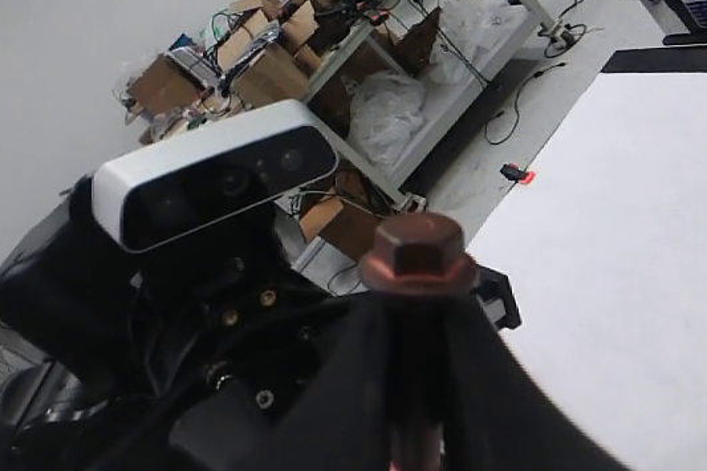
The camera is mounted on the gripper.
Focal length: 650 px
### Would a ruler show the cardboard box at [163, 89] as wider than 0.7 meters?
No.

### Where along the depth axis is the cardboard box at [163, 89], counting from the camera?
3.81 meters.

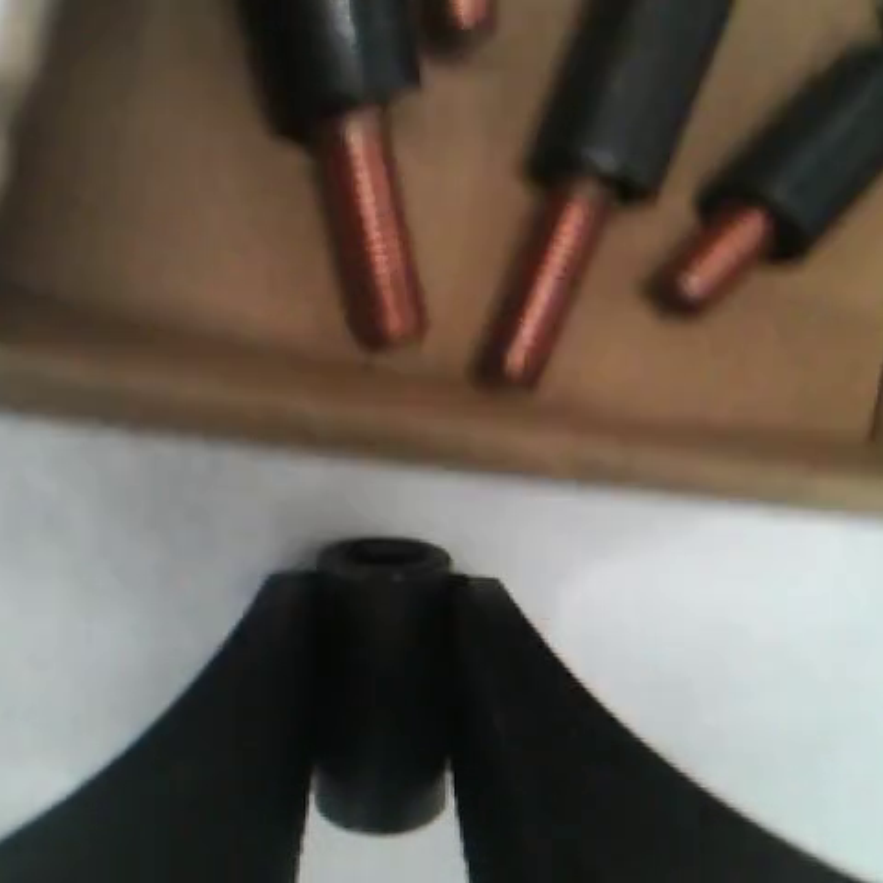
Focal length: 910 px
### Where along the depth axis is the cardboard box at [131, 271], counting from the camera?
0.11 meters.

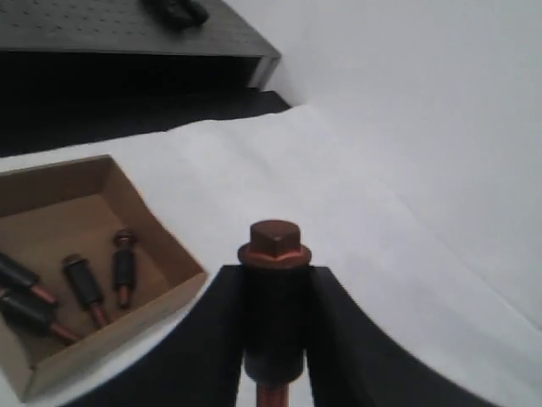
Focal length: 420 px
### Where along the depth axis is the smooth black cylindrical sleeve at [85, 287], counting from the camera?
0.32 meters.

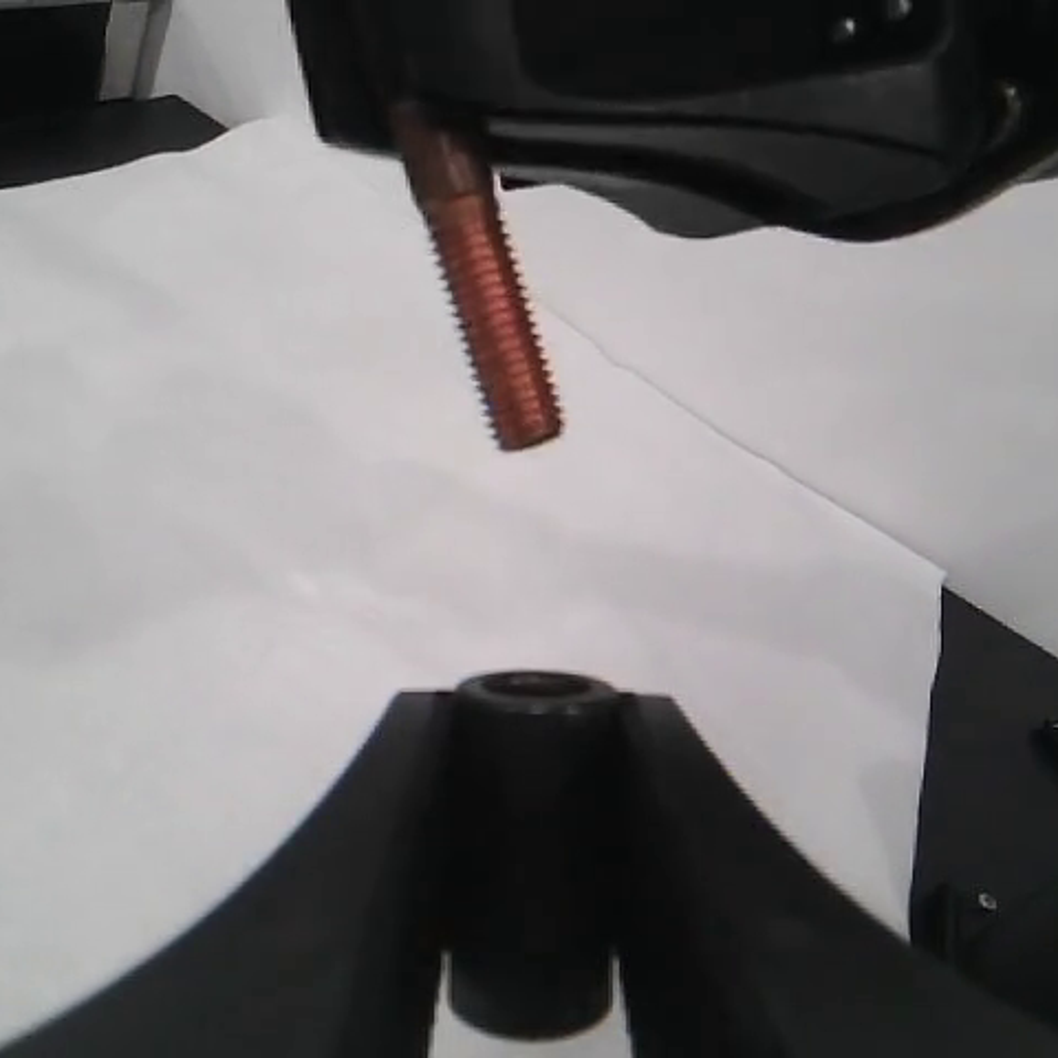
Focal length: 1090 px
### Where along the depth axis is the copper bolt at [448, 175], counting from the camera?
0.12 meters.

